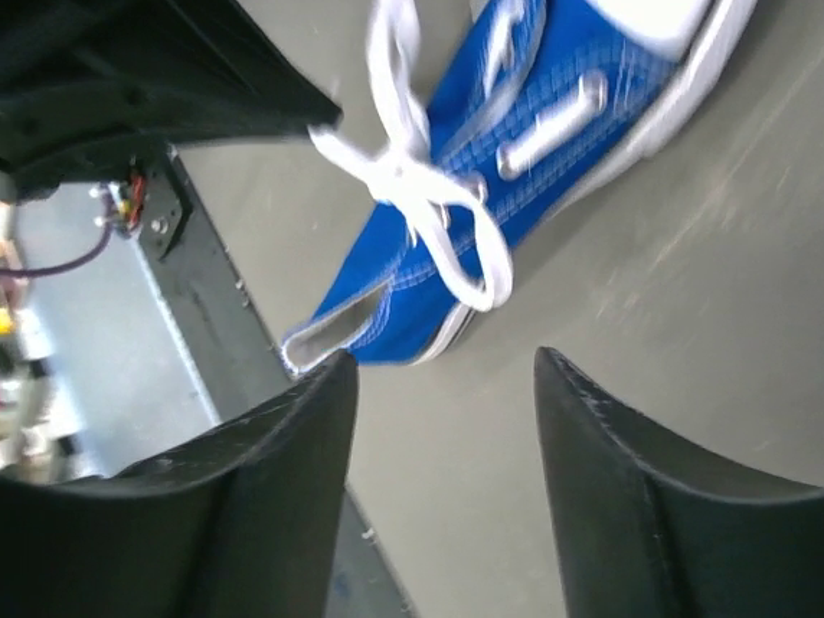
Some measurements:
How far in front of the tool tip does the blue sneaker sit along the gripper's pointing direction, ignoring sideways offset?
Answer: Around 9.3 centimeters forward.
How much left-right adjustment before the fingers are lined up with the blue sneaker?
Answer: Estimate: 4.8 centimeters to the right.
